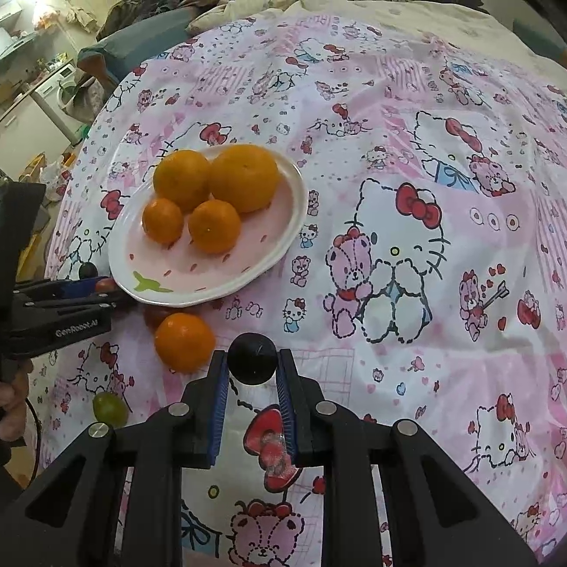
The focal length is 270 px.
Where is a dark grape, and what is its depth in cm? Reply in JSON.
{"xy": [252, 359], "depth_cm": 11.2}
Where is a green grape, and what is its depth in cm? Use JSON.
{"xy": [109, 408], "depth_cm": 17.3}
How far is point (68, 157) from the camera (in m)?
1.744
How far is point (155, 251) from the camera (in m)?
0.254
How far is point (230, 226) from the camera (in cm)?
21.2
